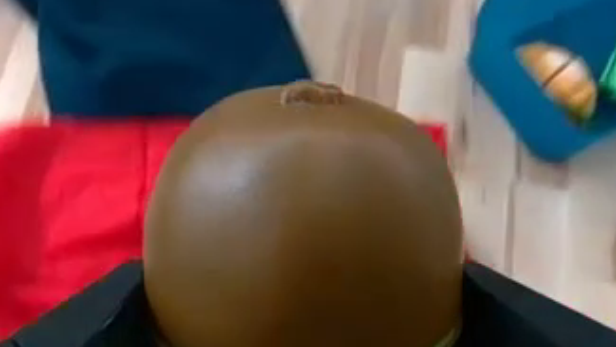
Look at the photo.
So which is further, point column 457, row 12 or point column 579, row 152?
point column 457, row 12
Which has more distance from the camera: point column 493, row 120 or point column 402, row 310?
point column 493, row 120
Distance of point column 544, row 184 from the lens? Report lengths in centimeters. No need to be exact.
47
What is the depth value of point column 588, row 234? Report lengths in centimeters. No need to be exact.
46
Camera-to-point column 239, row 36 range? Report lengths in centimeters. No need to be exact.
50
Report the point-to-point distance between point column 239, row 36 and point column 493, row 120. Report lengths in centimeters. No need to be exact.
21
